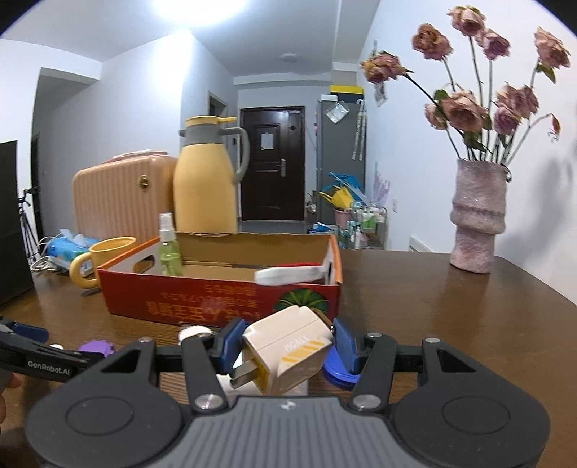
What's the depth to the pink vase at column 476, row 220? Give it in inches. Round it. 17 inches or so.
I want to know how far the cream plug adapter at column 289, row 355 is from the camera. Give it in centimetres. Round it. Roughly 11 centimetres.
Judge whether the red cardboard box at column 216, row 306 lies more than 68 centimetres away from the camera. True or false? False
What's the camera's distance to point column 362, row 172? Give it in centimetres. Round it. It's 286 centimetres away.
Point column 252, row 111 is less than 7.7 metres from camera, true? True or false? True
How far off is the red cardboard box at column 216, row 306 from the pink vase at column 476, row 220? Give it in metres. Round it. ~0.50 metres
